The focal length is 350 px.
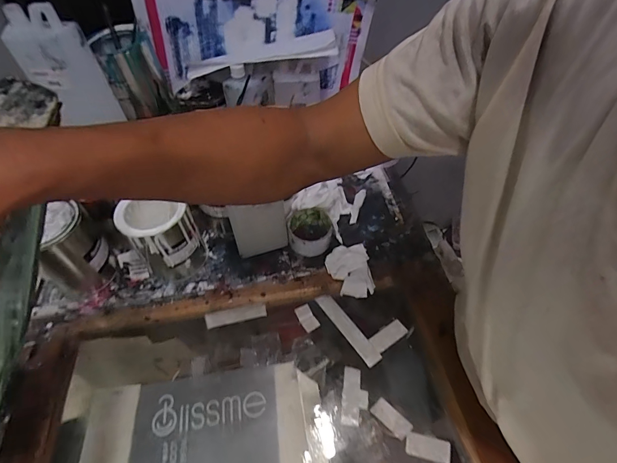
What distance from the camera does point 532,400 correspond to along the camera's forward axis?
31.9 cm

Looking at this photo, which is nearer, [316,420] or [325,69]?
[316,420]

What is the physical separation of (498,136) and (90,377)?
0.922 m

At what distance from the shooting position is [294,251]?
0.685 m

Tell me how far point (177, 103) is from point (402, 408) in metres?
0.721

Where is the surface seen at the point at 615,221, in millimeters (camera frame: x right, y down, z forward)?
(169, -6, 194)

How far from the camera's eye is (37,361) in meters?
0.573

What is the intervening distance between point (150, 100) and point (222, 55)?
7.73 inches

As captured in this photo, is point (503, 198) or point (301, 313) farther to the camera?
point (301, 313)

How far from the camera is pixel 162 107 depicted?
0.735 metres

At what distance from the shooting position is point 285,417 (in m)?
0.505

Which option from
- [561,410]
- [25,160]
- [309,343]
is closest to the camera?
[25,160]

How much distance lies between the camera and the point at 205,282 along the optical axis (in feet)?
2.128

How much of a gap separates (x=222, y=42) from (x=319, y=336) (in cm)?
63.6

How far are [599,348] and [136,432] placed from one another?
0.551 m

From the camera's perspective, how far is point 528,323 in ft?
0.989

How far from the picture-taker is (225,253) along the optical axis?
2.285 feet

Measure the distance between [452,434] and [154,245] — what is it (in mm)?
522

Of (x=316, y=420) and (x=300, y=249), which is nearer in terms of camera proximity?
(x=316, y=420)

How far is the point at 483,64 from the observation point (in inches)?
10.25

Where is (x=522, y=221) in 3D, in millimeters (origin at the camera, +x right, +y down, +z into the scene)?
(169, -8, 279)

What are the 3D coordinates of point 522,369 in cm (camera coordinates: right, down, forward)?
(19.5, 12.6, 32.2)

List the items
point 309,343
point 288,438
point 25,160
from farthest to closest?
point 309,343
point 288,438
point 25,160
